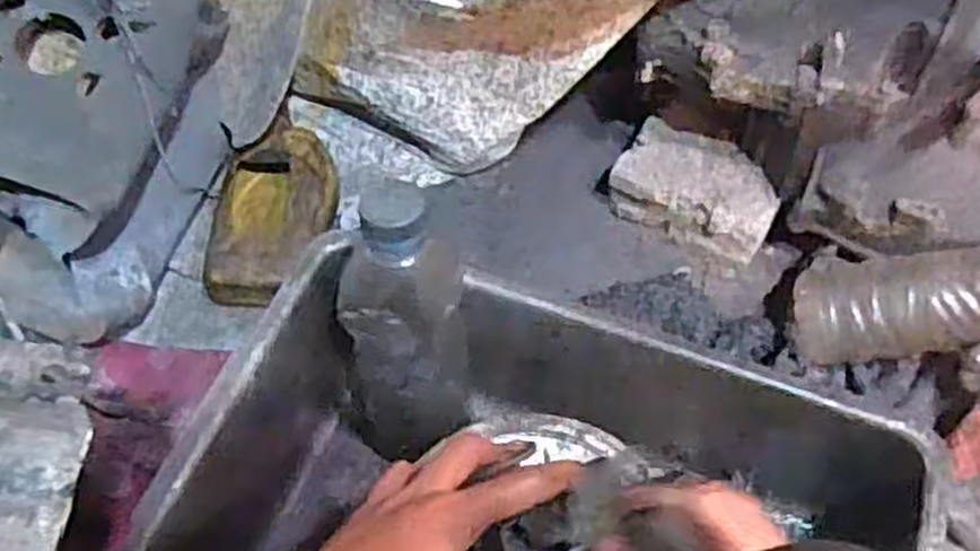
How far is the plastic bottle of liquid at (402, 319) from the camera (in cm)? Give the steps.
Edge pixels: (390, 179), (411, 459)
Real span ~ 15.8 cm
Span in the image = sqrt((411 - 390)**2 + (459 - 179)**2) = 281 px
Focal length ~ 900 px
Depth = focal length * real span / span in the image = 900 * 15.8 / 281 = 50.6 cm
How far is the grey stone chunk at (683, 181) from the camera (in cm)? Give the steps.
Edge pixels: (617, 157), (773, 221)
Real span ~ 17.7 cm
Span in the image = sqrt((773 - 617)**2 + (221 - 157)**2) = 169 px
Depth = focal length * real span / span in the image = 900 * 17.7 / 169 = 94.3 cm
